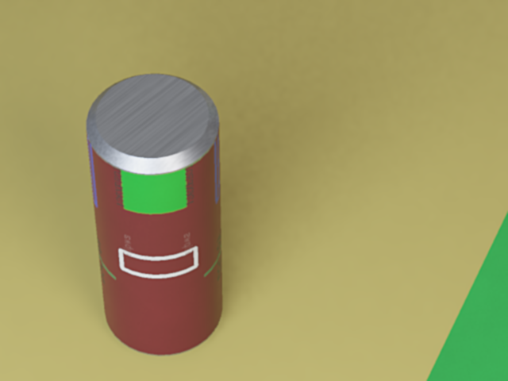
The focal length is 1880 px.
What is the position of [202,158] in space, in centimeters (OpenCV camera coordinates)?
(-2.0, -1.3, 73.8)

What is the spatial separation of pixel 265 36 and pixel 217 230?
195 millimetres

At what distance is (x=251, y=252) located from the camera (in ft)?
2.85

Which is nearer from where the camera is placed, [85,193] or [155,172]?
[155,172]

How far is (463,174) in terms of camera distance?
2.954 ft

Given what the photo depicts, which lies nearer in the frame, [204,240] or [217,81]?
[204,240]

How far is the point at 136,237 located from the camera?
2.507 feet

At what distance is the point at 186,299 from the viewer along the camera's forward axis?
2.626 ft

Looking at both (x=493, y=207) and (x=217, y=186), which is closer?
(x=217, y=186)

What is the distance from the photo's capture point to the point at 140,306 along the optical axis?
31.57 inches

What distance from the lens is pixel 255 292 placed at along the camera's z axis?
856 mm

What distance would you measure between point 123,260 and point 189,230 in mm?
34

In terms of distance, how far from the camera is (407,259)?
2.848ft

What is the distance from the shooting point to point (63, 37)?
95.7cm

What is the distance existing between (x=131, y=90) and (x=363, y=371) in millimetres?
172

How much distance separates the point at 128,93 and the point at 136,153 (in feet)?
0.10

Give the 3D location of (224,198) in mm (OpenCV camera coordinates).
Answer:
(-14, 4, 891)

